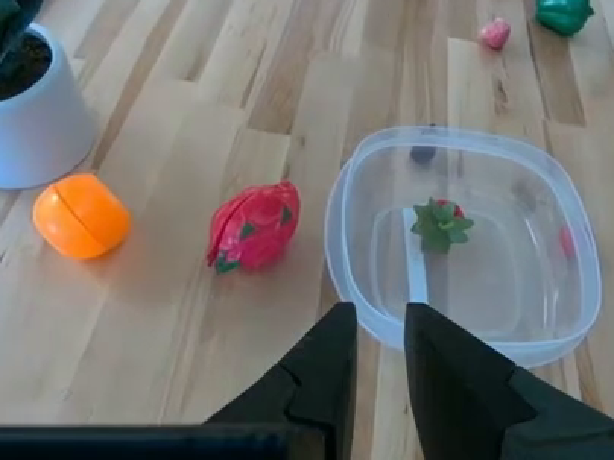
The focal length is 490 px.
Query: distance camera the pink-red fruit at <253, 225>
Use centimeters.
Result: Roughly 30.5 cm.
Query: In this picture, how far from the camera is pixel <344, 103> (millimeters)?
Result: It's about 431 mm away.
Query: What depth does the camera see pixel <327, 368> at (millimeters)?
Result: Estimated at 73 mm.
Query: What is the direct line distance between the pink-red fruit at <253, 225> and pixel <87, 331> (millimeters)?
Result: It's about 120 mm.
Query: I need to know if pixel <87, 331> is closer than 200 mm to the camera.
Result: No.
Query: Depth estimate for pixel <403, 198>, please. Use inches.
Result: Estimated at 14.8 in.
